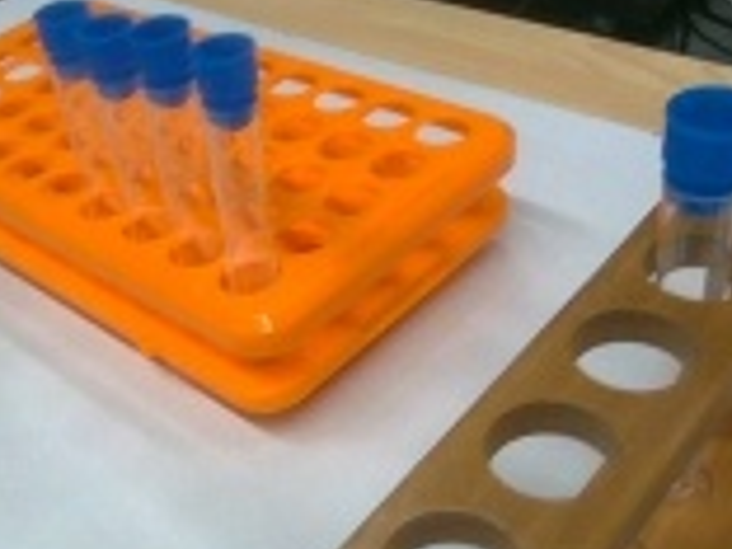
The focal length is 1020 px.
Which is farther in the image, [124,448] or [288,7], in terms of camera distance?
[288,7]

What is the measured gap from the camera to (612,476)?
0.573 ft

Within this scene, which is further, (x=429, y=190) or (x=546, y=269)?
(x=546, y=269)

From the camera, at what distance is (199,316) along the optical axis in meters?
0.28

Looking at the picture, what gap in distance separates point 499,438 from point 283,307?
0.10 meters

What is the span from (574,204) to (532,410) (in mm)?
205

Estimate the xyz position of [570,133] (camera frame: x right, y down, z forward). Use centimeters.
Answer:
(7.9, -5.5, 42.0)

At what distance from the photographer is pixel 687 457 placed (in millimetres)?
185

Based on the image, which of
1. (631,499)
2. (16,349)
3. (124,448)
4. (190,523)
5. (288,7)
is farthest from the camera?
(288,7)

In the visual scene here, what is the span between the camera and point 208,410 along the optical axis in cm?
31.5

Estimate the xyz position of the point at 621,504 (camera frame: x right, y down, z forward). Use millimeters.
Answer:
(41, 37, 170)

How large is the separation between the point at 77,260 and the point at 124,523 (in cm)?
8.8

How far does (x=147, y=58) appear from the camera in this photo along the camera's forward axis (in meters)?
0.25

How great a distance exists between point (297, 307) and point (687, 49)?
163.6 cm

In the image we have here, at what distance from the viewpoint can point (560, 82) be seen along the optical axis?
1.624 ft

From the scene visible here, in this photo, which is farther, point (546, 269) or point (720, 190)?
point (546, 269)

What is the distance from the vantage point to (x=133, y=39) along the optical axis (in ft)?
0.83

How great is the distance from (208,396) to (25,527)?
0.229 ft

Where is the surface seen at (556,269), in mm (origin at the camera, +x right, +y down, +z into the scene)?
(62, -1, 354)

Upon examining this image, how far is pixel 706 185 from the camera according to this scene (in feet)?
0.62

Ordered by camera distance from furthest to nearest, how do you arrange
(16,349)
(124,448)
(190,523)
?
(16,349), (124,448), (190,523)

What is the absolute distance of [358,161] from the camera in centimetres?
32.8

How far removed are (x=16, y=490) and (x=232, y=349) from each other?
8.2 centimetres
